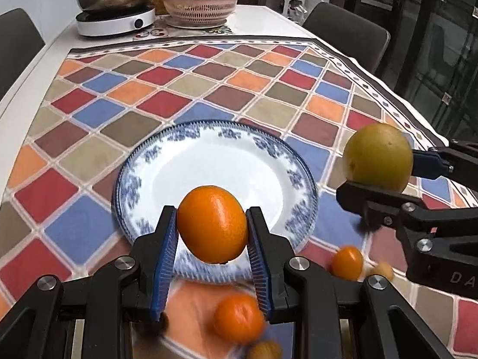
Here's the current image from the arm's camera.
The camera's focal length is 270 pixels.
How wide should I open the fingers to get around the small orange fruit at (210, 218)?
1. 5 cm 2. 3 cm
2. 3 cm
Can you estimate how far the pink basket at (189, 10) is from the small orange fruit at (210, 218)?
1. 37 cm 2. 69 cm 3. 20 cm 4. 11 cm
2. 69 cm
I'm trying to tell which is farther from the camera, the pink basket or the blue-and-white patterned plate.
1. the blue-and-white patterned plate 2. the pink basket
2. the pink basket
